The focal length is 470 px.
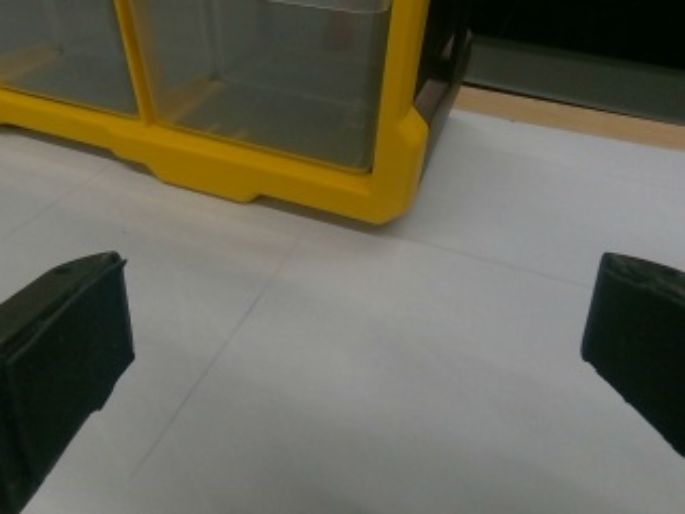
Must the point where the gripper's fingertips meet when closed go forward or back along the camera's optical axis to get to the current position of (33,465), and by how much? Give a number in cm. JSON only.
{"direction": "back", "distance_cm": 5.4}

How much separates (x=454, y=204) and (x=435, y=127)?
41mm

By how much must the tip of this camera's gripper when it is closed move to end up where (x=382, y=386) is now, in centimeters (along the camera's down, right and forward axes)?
(3.7, 1.0, 4.4)

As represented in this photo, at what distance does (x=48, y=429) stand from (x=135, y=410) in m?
0.089

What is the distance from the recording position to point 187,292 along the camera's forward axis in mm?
182

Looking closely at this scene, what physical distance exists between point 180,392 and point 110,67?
0.162 metres

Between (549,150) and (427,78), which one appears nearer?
(427,78)

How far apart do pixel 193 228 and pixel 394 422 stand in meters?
0.125

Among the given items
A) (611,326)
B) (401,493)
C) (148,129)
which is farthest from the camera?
(148,129)

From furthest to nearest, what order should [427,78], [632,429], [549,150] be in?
[549,150]
[427,78]
[632,429]

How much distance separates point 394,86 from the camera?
16.6 cm

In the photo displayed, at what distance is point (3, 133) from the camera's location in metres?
0.264

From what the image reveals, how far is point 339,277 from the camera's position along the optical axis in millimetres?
194

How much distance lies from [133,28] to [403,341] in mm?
175

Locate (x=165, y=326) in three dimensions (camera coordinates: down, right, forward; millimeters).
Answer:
(26, -65, 169)

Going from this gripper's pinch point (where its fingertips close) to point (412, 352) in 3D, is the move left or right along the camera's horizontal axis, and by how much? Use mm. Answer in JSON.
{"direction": "right", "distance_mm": 22}

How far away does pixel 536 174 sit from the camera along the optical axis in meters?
0.264

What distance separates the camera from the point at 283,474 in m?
0.132

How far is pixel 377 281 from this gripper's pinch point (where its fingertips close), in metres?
0.082

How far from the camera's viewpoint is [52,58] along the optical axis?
0.226 m

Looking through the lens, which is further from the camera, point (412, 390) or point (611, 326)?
point (412, 390)

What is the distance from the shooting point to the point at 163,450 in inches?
5.31

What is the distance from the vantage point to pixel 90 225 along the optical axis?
0.682ft

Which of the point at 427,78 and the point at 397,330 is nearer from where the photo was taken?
the point at 397,330

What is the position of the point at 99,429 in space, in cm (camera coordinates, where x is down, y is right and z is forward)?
(5.3, -7.4, 13.8)

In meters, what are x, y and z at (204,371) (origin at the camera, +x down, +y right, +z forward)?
(0.039, -0.047, 0.156)
